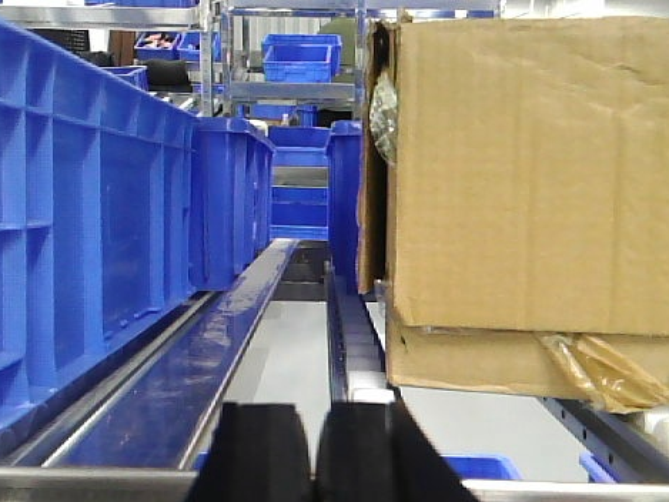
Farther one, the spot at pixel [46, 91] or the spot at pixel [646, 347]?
the spot at pixel [646, 347]
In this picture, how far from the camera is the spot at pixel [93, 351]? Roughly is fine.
about 38 cm
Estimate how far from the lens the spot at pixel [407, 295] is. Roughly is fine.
about 37 cm
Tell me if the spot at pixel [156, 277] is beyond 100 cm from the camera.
no
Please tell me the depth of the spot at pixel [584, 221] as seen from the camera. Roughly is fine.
about 36 cm
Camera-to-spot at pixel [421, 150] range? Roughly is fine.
about 36 cm
